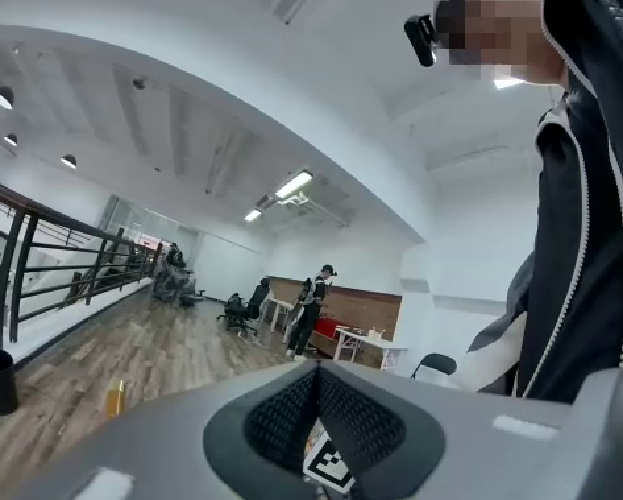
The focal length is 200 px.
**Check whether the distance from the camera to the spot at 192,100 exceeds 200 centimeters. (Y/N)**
Y

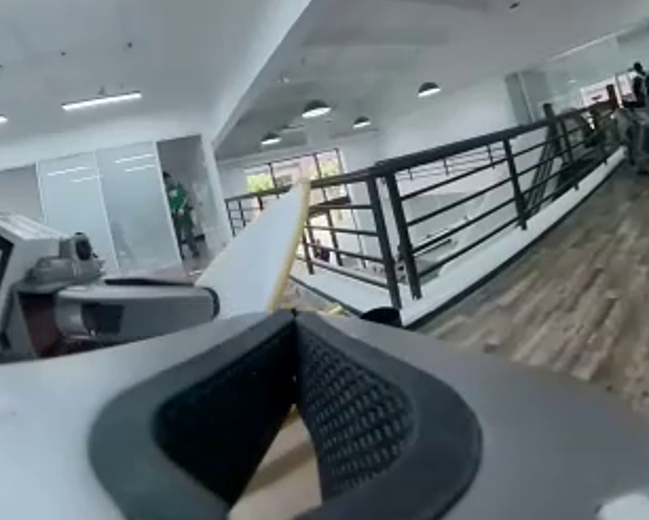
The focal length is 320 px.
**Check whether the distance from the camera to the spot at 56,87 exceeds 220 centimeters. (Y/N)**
Y

